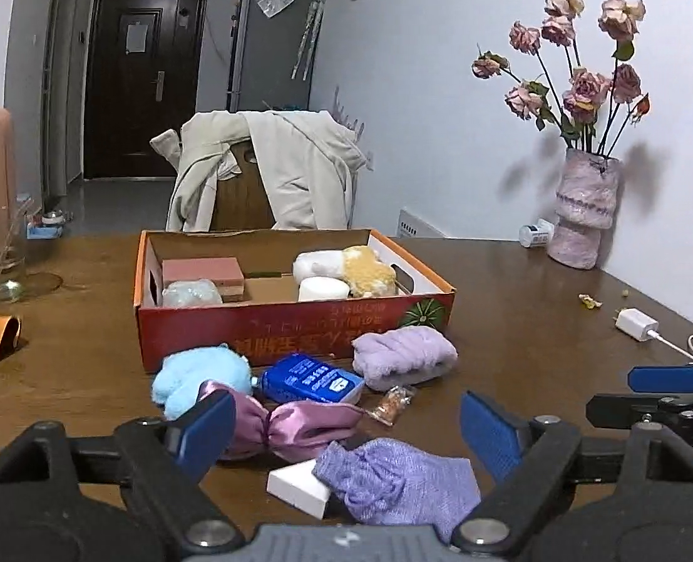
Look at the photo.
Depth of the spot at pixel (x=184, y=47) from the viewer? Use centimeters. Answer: ~405.4 centimetres.
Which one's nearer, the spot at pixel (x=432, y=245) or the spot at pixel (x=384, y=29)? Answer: The spot at pixel (x=432, y=245).
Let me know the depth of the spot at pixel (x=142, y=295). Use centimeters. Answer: ~40.9 centimetres.
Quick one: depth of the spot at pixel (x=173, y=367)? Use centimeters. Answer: ~37.2 centimetres.
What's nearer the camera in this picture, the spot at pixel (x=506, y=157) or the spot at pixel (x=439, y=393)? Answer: The spot at pixel (x=439, y=393).
